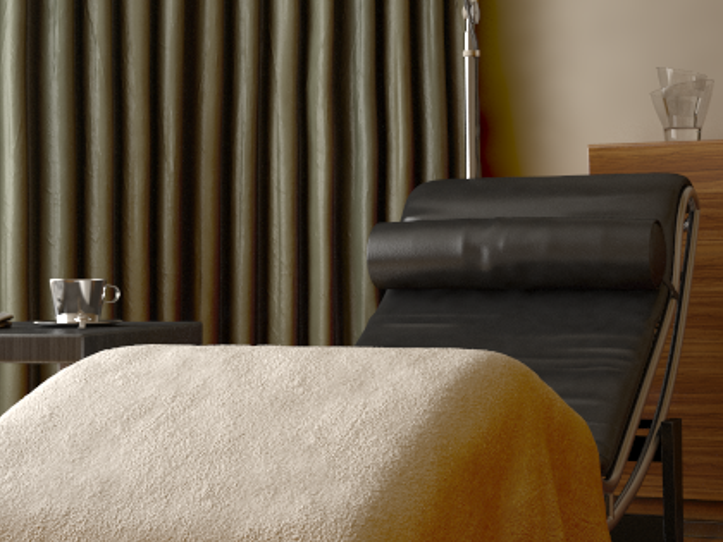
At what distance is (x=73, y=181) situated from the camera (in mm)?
3499

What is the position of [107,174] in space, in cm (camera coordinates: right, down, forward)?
(-59, -22, 353)

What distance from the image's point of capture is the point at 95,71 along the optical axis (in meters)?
3.53

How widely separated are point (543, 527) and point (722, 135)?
7.18ft

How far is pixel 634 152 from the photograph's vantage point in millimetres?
3492

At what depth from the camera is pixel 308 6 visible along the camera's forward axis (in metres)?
3.79

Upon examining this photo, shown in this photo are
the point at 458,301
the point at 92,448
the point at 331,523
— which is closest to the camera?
the point at 331,523

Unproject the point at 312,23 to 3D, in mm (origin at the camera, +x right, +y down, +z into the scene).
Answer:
(-122, -620, 3775)

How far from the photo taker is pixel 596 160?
11.6 feet

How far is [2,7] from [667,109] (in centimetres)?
156

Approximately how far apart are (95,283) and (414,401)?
1.00m

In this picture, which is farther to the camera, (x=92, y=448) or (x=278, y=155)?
(x=278, y=155)

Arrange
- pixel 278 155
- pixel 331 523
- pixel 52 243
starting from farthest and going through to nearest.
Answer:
pixel 278 155
pixel 52 243
pixel 331 523

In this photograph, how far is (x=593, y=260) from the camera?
2.75 m

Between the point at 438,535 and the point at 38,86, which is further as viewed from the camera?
the point at 38,86

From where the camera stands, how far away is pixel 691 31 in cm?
388

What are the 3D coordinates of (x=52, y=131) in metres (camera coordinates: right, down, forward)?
(-0.70, -0.32, 3.49)

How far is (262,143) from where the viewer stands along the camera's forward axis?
381cm

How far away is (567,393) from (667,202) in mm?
512

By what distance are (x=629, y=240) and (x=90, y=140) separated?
1395 millimetres

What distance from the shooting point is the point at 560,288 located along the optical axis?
9.26 ft

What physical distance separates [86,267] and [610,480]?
157 cm

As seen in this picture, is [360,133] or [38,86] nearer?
[38,86]
